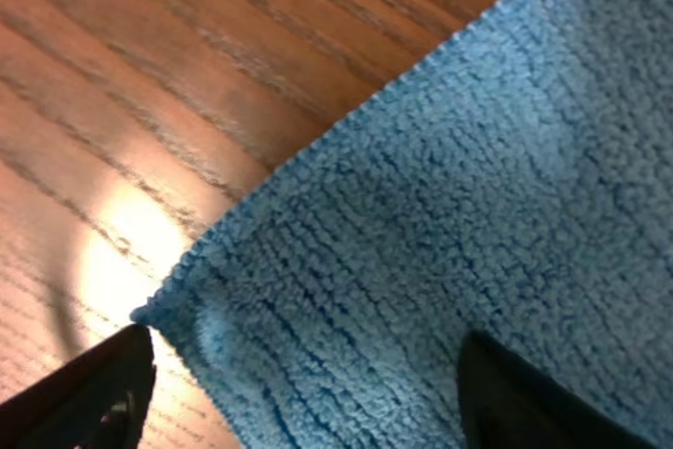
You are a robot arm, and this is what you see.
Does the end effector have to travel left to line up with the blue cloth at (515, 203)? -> No.
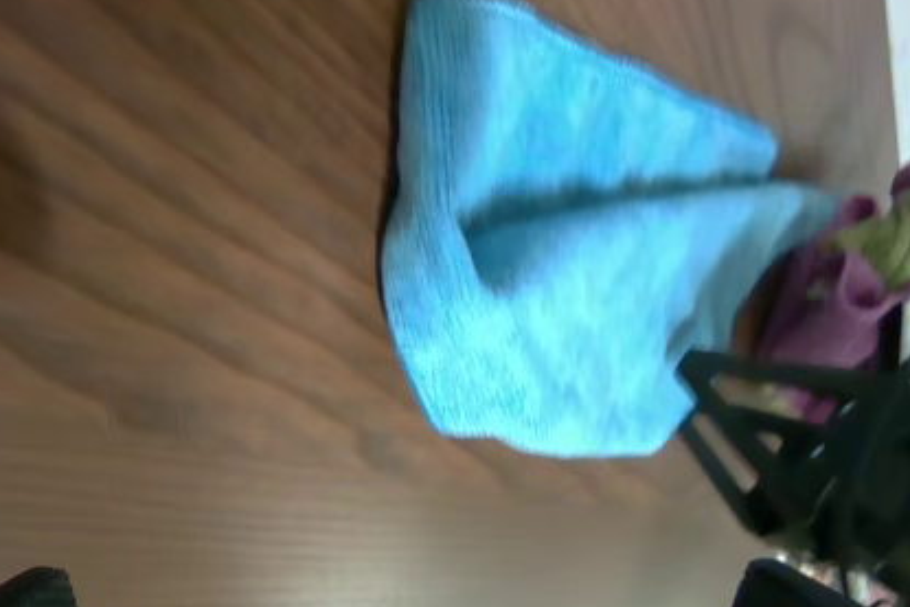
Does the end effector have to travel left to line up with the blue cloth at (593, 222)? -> No.
